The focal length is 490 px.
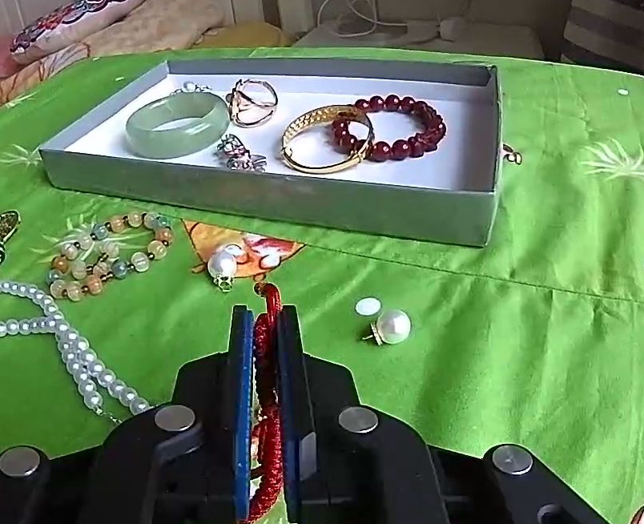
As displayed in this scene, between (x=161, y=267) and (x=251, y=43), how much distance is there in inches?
34.49

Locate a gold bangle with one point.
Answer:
(326, 139)

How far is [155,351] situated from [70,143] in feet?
0.670

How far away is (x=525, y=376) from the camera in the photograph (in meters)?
0.175

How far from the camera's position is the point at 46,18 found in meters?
0.909

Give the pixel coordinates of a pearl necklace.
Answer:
(48, 322)

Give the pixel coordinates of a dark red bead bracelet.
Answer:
(404,126)

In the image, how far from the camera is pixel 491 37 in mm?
891

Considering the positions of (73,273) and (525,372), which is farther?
(73,273)

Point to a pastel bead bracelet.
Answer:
(108, 254)

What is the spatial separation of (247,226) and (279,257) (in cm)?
3.2

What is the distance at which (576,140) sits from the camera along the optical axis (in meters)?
0.298

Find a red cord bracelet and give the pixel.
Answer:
(268, 378)

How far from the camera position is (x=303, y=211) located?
25.0 centimetres

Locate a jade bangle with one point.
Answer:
(178, 123)

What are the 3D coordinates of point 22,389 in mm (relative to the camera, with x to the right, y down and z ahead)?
(-129, 61, 184)

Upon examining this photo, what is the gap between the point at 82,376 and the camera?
186 millimetres

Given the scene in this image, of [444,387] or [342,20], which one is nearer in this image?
[444,387]

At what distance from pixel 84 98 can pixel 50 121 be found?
0.050 m

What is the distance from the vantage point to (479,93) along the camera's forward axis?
337 mm

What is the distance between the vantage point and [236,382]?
85 mm

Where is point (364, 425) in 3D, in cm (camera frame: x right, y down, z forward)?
(0.7, 2.6, 7.5)

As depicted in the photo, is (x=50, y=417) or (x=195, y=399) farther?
(x=50, y=417)
